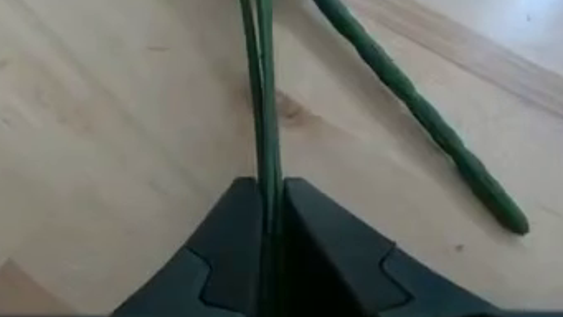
| the green stalk @ (258, 55) distance to camera (cm) | 12 |
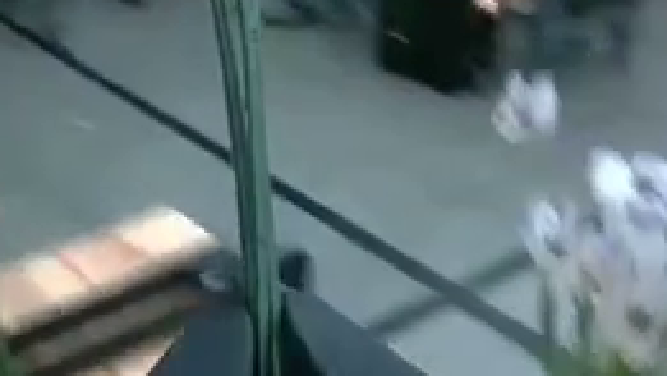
| the spot at (88, 39) distance to camera (cm) | 401 |
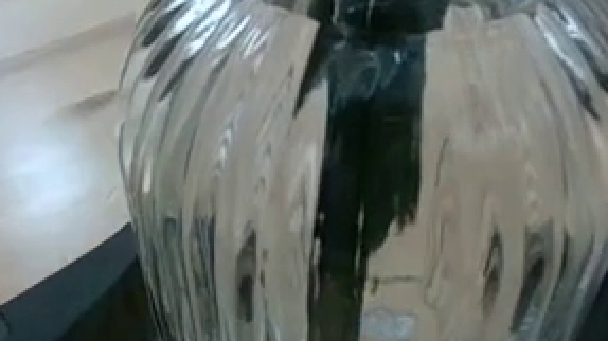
| the spot at (81, 37) distance to camera (cm) | 24 |
